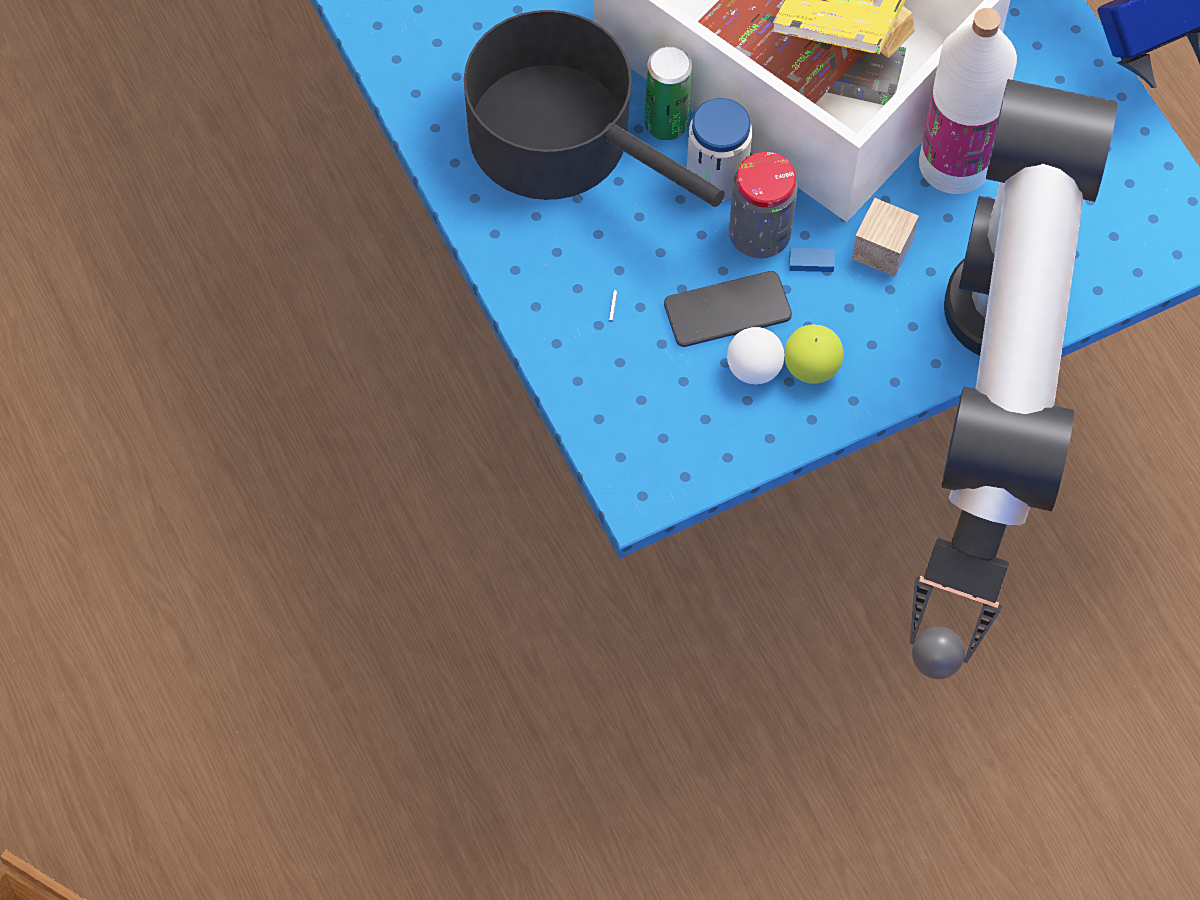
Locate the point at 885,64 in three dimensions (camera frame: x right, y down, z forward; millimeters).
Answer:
(350, -473, 3818)

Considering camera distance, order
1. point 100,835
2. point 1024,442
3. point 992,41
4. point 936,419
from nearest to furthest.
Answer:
point 1024,442
point 992,41
point 100,835
point 936,419

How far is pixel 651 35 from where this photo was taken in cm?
375.0

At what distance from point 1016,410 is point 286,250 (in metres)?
1.519

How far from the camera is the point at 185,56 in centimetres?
459.9

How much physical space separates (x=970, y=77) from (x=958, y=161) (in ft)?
0.558

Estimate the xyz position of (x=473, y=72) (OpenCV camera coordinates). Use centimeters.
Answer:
(-15.2, -45.5, 375.1)

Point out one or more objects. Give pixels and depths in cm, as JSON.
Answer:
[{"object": "bottle", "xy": [966, 104], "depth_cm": 359.9}]

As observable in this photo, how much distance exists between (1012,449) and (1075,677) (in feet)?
3.359

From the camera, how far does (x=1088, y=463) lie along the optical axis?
4325mm

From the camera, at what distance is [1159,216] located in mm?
3766

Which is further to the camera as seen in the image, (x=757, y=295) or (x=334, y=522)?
(x=334, y=522)

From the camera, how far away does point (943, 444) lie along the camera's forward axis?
170.65 inches

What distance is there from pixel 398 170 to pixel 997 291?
145.1 cm

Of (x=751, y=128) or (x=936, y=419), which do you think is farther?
(x=936, y=419)

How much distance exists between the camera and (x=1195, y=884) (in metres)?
4.057

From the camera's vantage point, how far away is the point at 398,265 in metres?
4.448

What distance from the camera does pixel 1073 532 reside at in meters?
4.278
